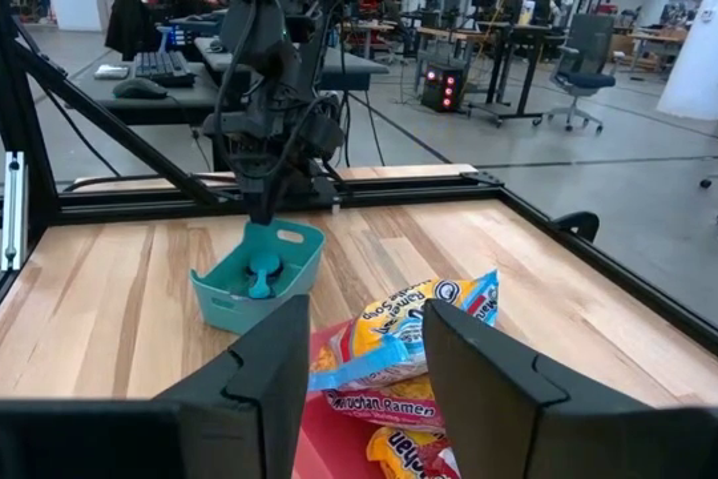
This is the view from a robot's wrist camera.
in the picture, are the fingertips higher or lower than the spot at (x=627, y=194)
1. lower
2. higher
1
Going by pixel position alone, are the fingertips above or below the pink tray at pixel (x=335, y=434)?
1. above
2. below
1
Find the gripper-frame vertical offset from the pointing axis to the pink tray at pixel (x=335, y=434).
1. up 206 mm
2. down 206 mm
2
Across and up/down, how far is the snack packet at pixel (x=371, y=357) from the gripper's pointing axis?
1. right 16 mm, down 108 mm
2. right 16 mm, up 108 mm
1
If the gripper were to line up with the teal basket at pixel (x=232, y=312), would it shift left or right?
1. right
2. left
2
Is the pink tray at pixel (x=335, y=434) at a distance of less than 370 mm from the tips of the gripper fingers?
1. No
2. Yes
2
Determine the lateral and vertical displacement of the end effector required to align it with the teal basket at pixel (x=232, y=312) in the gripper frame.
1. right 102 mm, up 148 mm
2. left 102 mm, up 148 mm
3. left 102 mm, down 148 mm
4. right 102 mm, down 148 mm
3
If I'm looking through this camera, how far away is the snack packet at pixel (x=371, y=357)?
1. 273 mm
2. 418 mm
1
